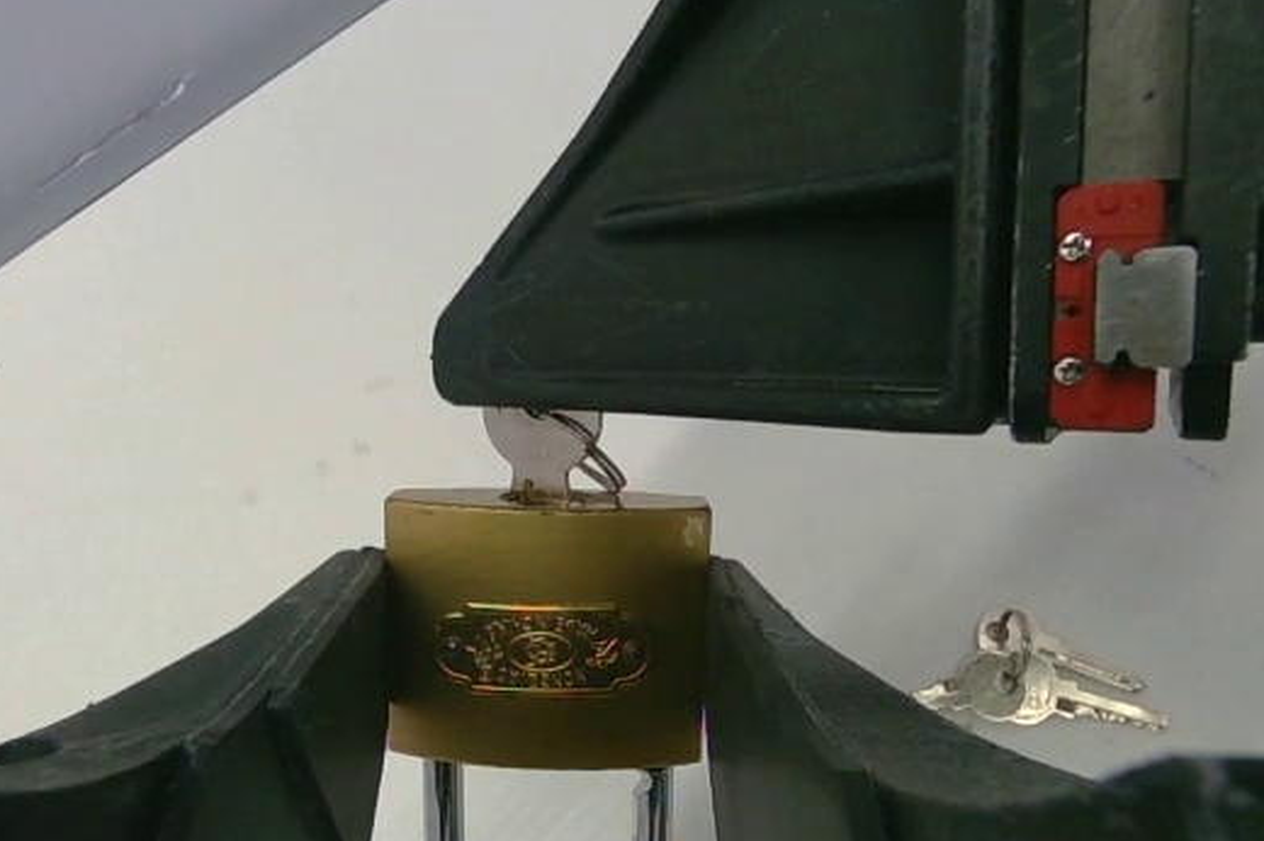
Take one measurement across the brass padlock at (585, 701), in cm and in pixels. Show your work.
True size ≈ 4.5 cm
Edges: (392, 701), (701, 701)
Apparent size = 701 - 392 = 309 px
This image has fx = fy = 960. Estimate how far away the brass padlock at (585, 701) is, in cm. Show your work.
Distance from the camera = focal length * true size / apparent size = 960 * 4.5 / 309 = 14.0 cm
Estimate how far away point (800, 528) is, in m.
0.304
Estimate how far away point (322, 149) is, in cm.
48.3
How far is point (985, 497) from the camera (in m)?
0.295
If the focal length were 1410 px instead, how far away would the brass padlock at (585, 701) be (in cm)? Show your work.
Distance from the camera = focal length * true size / apparent size = 1410 * 4.5 / 309 = 20.5 cm
